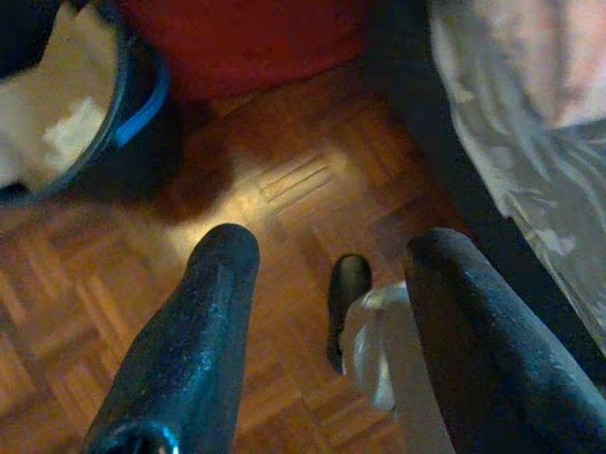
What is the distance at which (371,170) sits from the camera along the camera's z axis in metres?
0.632

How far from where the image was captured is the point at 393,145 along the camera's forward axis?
24.69 inches

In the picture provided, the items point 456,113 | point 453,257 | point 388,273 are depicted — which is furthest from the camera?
point 388,273

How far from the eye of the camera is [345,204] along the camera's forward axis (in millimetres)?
636

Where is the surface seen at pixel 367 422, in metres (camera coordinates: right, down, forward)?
(0.105, 0.317, 0.633)

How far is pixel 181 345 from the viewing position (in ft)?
0.194

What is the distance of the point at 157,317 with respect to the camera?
6.6 cm

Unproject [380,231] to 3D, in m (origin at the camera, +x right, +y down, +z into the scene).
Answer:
(0.125, 0.002, 0.633)

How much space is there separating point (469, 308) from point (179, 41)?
0.499 metres

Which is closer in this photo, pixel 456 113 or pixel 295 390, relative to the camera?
pixel 456 113

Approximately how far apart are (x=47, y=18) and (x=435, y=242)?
1.895ft

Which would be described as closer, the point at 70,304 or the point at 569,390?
the point at 569,390

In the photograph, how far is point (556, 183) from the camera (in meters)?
0.347

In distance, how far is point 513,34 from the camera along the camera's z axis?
25.9 centimetres

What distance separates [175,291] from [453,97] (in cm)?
40.4

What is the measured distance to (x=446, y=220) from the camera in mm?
625

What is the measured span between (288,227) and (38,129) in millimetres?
380

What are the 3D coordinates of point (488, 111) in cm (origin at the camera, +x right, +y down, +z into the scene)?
(17.2, -11.2, 35.7)

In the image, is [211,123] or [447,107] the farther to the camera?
[211,123]

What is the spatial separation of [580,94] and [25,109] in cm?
61.7

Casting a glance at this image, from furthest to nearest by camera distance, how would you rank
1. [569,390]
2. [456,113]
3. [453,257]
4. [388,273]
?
[388,273], [456,113], [453,257], [569,390]

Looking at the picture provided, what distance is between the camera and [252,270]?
0.289 feet

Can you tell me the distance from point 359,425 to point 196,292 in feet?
2.150
